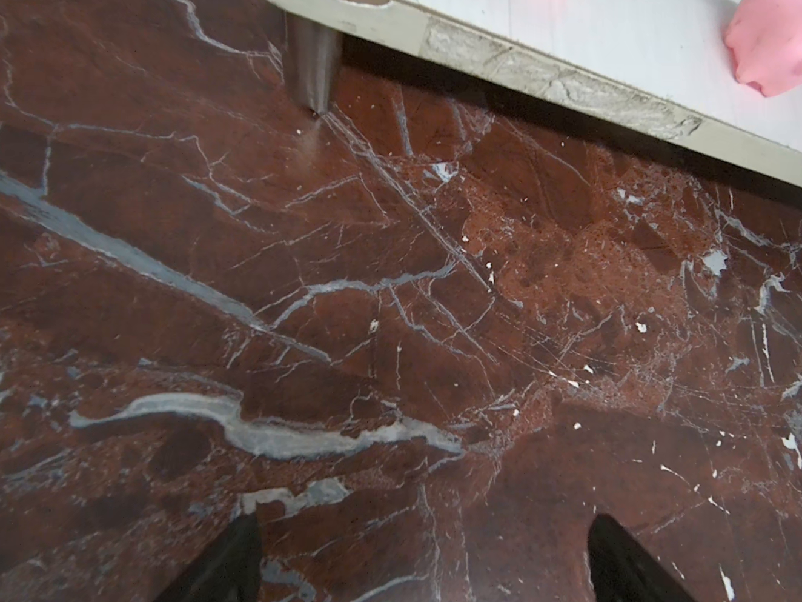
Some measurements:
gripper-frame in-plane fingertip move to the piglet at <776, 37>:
14.1cm to the right, then 10.5cm up
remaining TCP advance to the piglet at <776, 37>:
12.7cm
